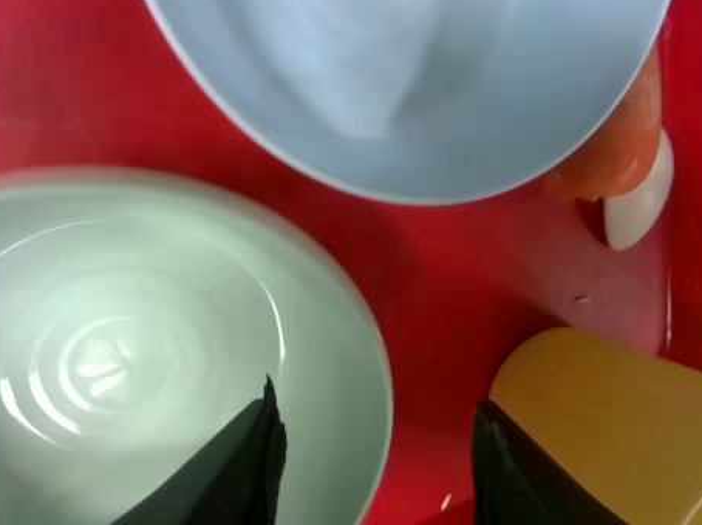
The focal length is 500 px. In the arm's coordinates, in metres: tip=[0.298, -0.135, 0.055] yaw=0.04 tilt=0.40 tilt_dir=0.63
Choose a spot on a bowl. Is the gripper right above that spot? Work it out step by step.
Bowl: pixel (104, 295)
Going straight down, the gripper lands at: (315, 327)
Offset right in the image ≈ -0.055 m
Offset up in the image ≈ 0.011 m
Image right, in the arm's axes = (cos(yaw), sin(yaw)) = (cos(0.04), sin(0.04)) = (0.999, 0.040)
Image up, in the arm's axes = (-sin(yaw), cos(yaw)) = (-0.040, 0.999)
Move = offset right × image right + offset up × image up = -0.055 × (0.999, 0.040) + 0.011 × (-0.040, 0.999) = (-0.055, 0.009) m
New position = tip + move = (0.298, -0.135) + (-0.055, 0.009) = (0.243, -0.126) m
Distance to move = √((-0.055)² + 0.009²) = 0.056 m
Lined up (within 0.02 m)? 0.056 ≥ 0.02, so no
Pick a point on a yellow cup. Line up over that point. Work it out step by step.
Yellow cup: pixel (684, 450)
Going straight down, the gripper lands at: (315, 327)
Offset right in the image ≈ 0.076 m
Offset up in the image ≈ -0.018 m
Image right, in the arm's axes = (cos(yaw), sin(yaw)) = (cos(0.04), sin(0.04)) = (0.999, 0.040)
Image up, in the arm's axes = (-sin(yaw), cos(yaw)) = (-0.040, 0.999)
Move = offset right × image right + offset up × image up = 0.076 × (0.999, 0.040) + (-0.018) × (-0.040, 0.999) = (0.077, -0.015) m
New position = tip + move = (0.298, -0.135) + (0.077, -0.015) = (0.375, -0.150) m
Distance to move = √(0.077² + (-0.015)²) = 0.078 m
Lined up to begin with (within 0.02 m)? 0.078 ≥ 0.02, so no
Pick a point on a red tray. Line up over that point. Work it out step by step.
Red tray: pixel (34, 77)
Going straight down, the gripper lands at: (315, 327)
Offset right in the image ≈ -0.063 m
Offset up in the image ≈ 0.067 m
Image right, in the arm's axes = (cos(yaw), sin(yaw)) = (cos(0.04), sin(0.04)) = (0.999, 0.040)
Image up, in the arm's axes = (-sin(yaw), cos(yaw)) = (-0.040, 0.999)
Move = offset right × image right + offset up × image up = -0.063 × (0.999, 0.040) + 0.067 × (-0.040, 0.999) = (-0.066, 0.064) m
New position = tip + move = (0.298, -0.135) + (-0.066, 0.064) = (0.232, -0.071) m
Distance to move = √((-0.066)² + 0.064²) = 0.092 m
Lined up to begin with (within 0.02 m)? 0.092 ≥ 0.02, so no
